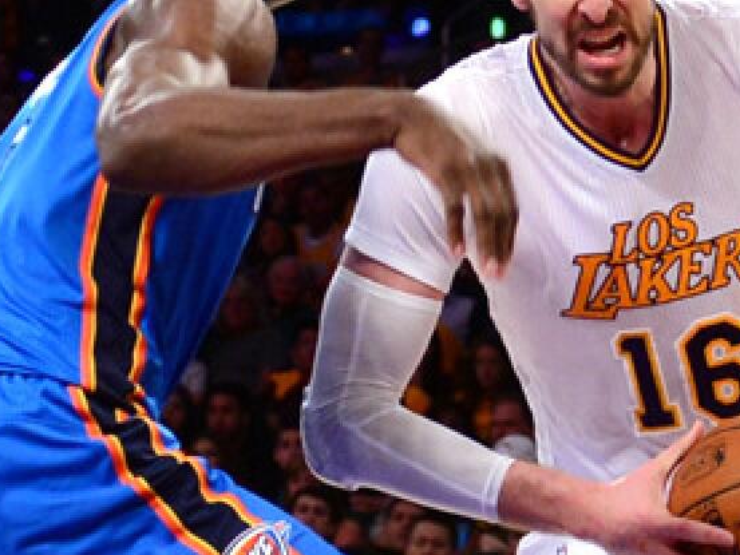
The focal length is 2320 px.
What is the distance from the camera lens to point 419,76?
42.9 ft

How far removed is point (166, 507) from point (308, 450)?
0.73 metres

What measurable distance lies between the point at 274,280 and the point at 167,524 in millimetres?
8078

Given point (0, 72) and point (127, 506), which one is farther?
point (0, 72)

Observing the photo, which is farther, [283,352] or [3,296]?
[283,352]

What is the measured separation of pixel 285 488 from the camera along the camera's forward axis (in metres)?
10.1

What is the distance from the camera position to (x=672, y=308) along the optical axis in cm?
382

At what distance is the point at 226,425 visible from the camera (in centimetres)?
1026

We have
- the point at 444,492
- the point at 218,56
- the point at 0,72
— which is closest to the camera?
the point at 218,56

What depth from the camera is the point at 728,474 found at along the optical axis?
343 centimetres

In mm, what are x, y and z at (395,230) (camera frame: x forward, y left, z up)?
(3820, -42, 77)

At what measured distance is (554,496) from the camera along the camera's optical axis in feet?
11.8

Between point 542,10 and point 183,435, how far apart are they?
6.97 m

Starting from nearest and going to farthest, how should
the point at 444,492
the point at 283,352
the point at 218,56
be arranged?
the point at 218,56
the point at 444,492
the point at 283,352

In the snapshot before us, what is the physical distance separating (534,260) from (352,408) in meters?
0.39

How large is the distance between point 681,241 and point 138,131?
118 cm

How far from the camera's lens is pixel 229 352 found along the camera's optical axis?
11240mm

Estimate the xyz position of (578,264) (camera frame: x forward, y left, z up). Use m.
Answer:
(3.85, -0.35, 0.02)

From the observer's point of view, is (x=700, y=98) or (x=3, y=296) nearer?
(x=3, y=296)

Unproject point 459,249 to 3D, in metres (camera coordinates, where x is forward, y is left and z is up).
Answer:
(3.64, -0.14, 0.04)

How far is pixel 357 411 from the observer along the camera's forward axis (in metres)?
3.79

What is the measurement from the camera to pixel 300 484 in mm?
9633

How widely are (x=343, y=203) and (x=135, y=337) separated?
27.7 feet
